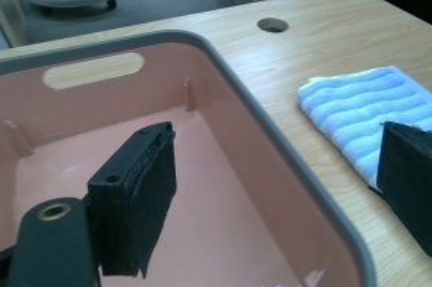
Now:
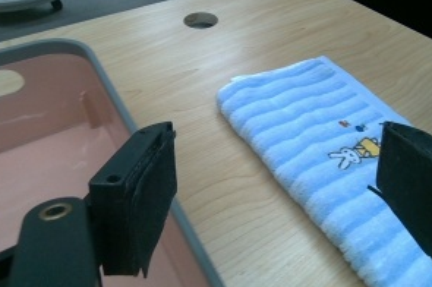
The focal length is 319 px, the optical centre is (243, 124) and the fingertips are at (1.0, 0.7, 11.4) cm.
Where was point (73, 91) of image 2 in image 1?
[180, 76]
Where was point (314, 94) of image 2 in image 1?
[386, 99]
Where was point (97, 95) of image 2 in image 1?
[201, 82]
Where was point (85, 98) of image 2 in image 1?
[188, 84]
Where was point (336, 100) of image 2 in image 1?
[407, 106]
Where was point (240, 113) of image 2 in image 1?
[321, 109]
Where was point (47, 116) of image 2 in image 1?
[152, 97]
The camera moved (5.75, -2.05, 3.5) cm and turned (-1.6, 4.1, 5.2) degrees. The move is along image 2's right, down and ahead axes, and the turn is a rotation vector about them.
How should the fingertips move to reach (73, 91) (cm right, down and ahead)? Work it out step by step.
Same point in image 1: (180, 76)
Lens distortion: small
Without the rotation = (180, 76) rotated by (1.6, -4.1, -5.2) degrees = (151, 73)
Shift in x = 151 − 73 = 78 px
Pixels from centre = 151 − 243 = -92 px
Depth = (focal length × move right − pixels from centre × move ahead) ÷ shift = (319 × 5.75 − (-92) × 3.5) ÷ 78 = (1834.25 − (-322)) ÷ 78 = 2156.25 ÷ 78 = 27.6 cm
Right of the camera = (x − centre x) × depth ÷ focal length = (73 − 243) × 27.6 ÷ 319 = -14.7 cm
Down from the camera = (y − centre y) × depth ÷ focal length = (91 − 124) × 27.6 ÷ 319 = -2.9 cm
From the fingertips = (right, down, depth) − fingertips = (-14.7, -2.9, 27.6) − (1.0, 0.7, 11.4) = (-15.7, -3.6, 16.2) cm
If I closed now, would that point be between the fingertips? no
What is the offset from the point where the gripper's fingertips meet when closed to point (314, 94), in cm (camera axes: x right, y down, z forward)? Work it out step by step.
Same point in image 1: (386, 99)
Lens distortion: small
Without the rotation = (386, 99) rotated by (1.6, -4.1, -5.2) degrees = (357, 79)
Shift in x = 357 − 314 = 43 px
Pixels from centre = 357 − 243 = 114 px
Depth = (focal length × move right − pixels from centre × move ahead) ÷ shift = (319 × 5.75 − 114 × 3.5) ÷ 43 = (1834.25 − 399) ÷ 43 = 1435.25 ÷ 43 = 33.4 cm
Right of the camera = (x − centre x) × depth ÷ focal length = (314 − 243) × 33.4 ÷ 319 = 7.4 cm
Down from the camera = (y − centre y) × depth ÷ focal length = (94 − 124) × 33.4 ÷ 319 = -3.1 cm
From the fingertips = (right, down, depth) − fingertips = (7.4, -3.1, 33.4) − (1.0, 0.7, 11.4) = (6.4, -3.8, 22.0) cm
If I closed now, would that point be between the fingertips? no
